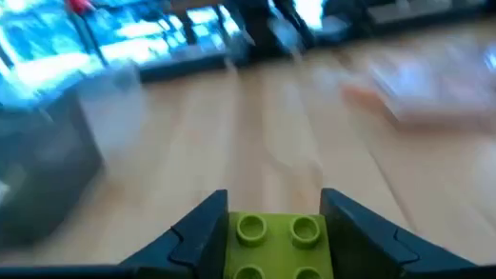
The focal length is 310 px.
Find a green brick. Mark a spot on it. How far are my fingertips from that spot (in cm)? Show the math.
Where the fingertips would meet: at (277, 205), depth ≈ 11.0 cm
Green brick: at (283, 254), depth ≈ 8.6 cm
Forward = object depth - fingertip depth = 8.6 - 11.0 = -2.4 cm
Right of the fingertips ≈ 0.0 cm
Down from the fingertips ≈ 1.0 cm
Distance = √(forward² + right² + down²) = √((-2.4)² + 0.0² + 1.0²) = 2.6 cm
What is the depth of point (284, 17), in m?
0.489
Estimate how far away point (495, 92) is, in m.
0.290
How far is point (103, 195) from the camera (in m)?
0.284
